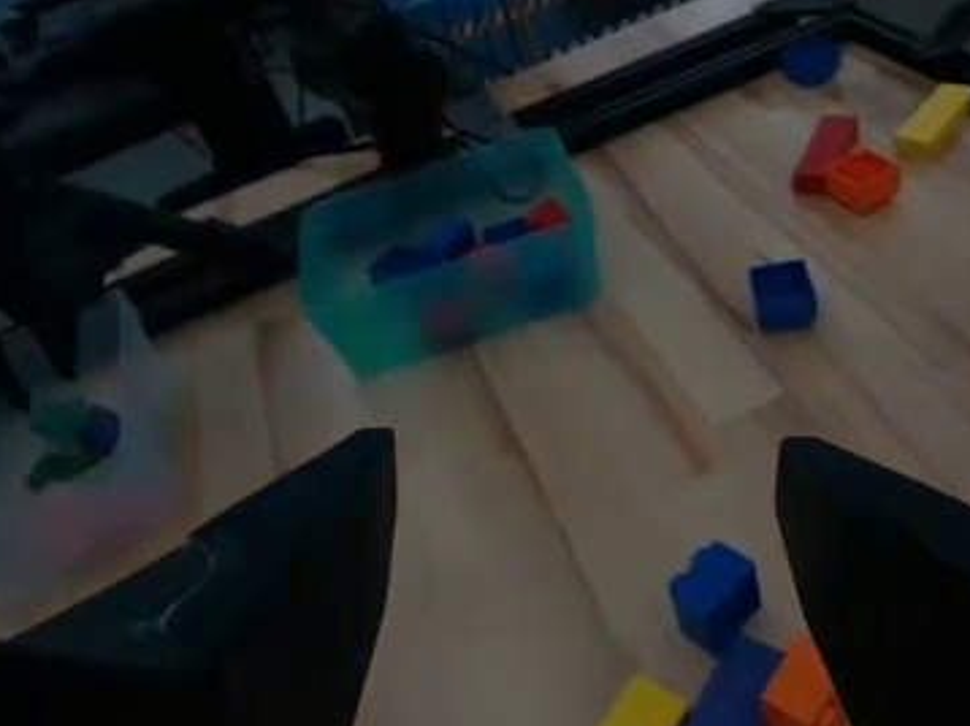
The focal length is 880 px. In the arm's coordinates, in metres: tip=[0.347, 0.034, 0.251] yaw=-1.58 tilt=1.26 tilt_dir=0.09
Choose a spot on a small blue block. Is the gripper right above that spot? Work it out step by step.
Small blue block: at (713, 591)
Where the gripper would land: below the picture
Offset right in the picture ≈ -0.002 m
Offset up in the picture ≈ 0.129 m
Picture right, in the arm's axes = (cos(yaw), sin(yaw)) = (cos(-1.58), sin(-1.58)) = (-0.009, -1.000)
Picture up, in the arm's axes = (-sin(yaw), cos(yaw)) = (1.000, -0.009)
Move = offset right × picture right + offset up × picture up = -0.002 × (-0.009, -1.000) + 0.129 × (1.000, -0.009) = (0.129, 0.001) m
Target = tip + move = (0.347, 0.034) + (0.129, 0.001) = (0.476, 0.035) m
Length of the move = √(0.129² + 0.001²) = 0.129 m
Lined up (within 0.02 m)? 0.129 ≥ 0.02, so no
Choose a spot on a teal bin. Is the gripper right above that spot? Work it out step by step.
Teal bin: at (516, 283)
Where the gripper would land: below the picture
Offset right in the picture ≈ -0.082 m
Offset up in the picture ≈ 0.356 m
Picture right, in the arm's axes = (cos(yaw), sin(yaw)) = (cos(-1.58), sin(-1.58)) = (-0.009, -1.000)
Picture up, in the arm's axes = (-sin(yaw), cos(yaw)) = (1.000, -0.009)
Move = offset right × picture right + offset up × picture up = -0.082 × (-0.009, -1.000) + 0.356 × (1.000, -0.009) = (0.357, 0.079) m
Target = tip + move = (0.347, 0.034) + (0.357, 0.079) = (0.704, 0.113) m
Length of the move = √(0.357² + 0.079²) = 0.366 m
Lined up (within 0.02 m)? 0.366 ≥ 0.02, so no
